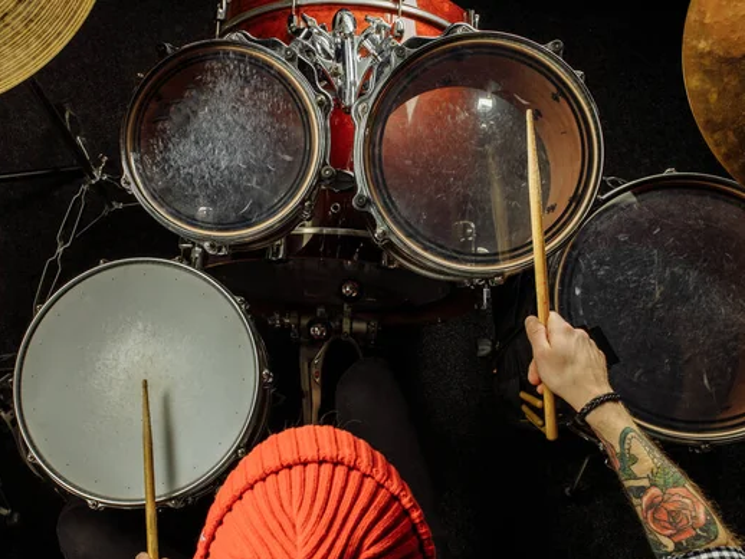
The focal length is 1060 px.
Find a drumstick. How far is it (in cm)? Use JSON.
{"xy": [538, 265], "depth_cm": 131.5}
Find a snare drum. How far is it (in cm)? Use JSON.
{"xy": [114, 368], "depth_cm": 146.6}
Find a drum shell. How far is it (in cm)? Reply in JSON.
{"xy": [212, 473], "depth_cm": 141.3}
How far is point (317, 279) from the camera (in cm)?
165.1
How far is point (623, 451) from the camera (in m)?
1.33
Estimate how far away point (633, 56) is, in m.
2.06
